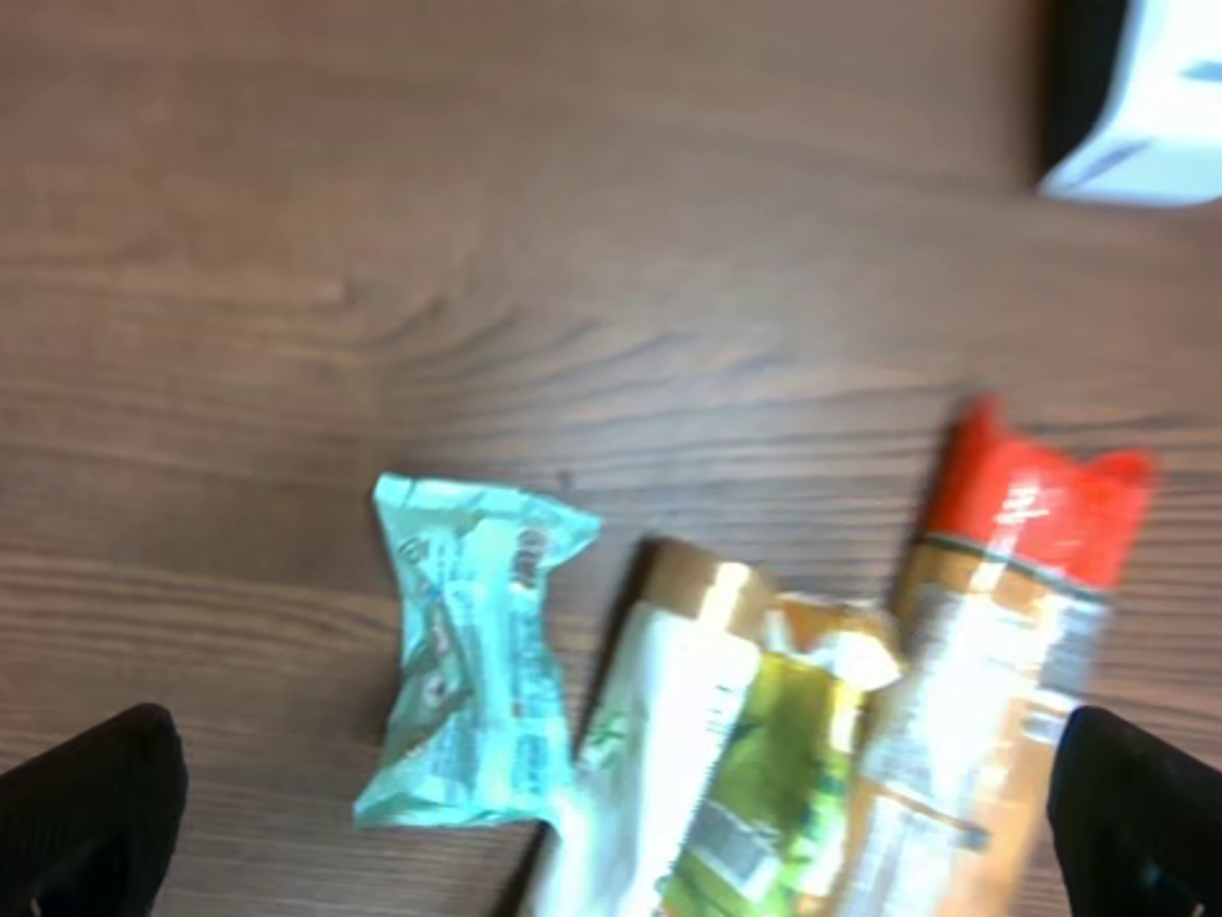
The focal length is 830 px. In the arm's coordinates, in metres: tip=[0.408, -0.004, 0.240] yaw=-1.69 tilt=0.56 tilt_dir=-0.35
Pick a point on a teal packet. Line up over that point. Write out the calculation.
Teal packet: pixel (479, 536)
Spot straight below the gripper: (519, 602)
Error right in the image ≈ -0.015 m
Error up in the image ≈ 0.023 m
Image right, in the arm's axes = (cos(yaw), sin(yaw)) = (cos(-1.69), sin(-1.69)) = (-0.119, -0.993)
Image up, in the arm's axes = (-sin(yaw), cos(yaw)) = (0.993, -0.119)
Move = error right × image right + error up × image up = -0.015 × (-0.119, -0.993) + 0.023 × (0.993, -0.119) = (0.025, 0.012) m
Goal = tip + move = (0.408, -0.004) + (0.025, 0.012) = (0.433, 0.008) m
Length of the move = √(0.025² + 0.012²) = 0.028 m
Lined up to begin with (within 0.02 m)? 0.028 ≥ 0.02, so no
